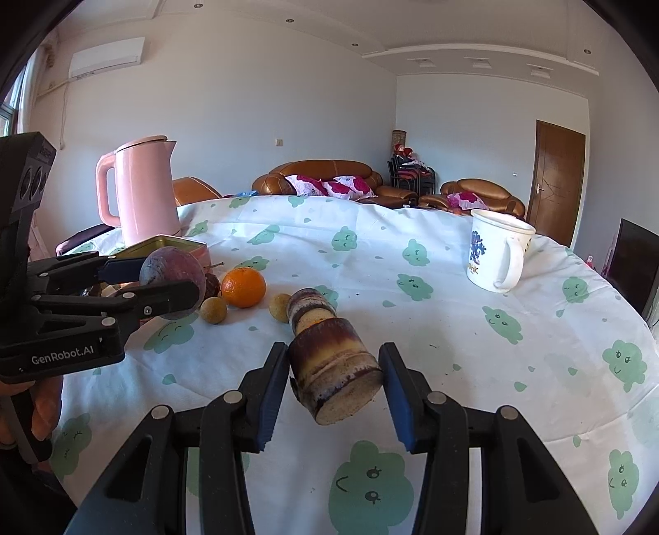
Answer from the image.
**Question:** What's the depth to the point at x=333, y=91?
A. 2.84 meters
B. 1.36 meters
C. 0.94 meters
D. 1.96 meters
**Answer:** A. 2.84 meters

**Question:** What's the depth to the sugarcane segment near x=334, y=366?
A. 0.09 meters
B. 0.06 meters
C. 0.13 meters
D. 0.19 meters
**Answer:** A. 0.09 meters

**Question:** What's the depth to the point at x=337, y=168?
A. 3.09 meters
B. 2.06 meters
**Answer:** A. 3.09 meters

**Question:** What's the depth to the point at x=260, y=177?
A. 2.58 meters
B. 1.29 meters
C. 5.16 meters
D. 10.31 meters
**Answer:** A. 2.58 meters

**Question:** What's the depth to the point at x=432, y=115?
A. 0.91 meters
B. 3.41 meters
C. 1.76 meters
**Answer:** B. 3.41 meters

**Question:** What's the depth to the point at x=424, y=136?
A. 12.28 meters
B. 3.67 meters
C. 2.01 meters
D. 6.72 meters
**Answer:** B. 3.67 meters

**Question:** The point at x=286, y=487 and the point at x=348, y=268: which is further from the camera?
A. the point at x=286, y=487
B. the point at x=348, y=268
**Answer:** B. the point at x=348, y=268

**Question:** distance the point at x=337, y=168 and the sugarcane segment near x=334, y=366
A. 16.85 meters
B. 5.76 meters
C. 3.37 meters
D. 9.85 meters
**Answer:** C. 3.37 meters

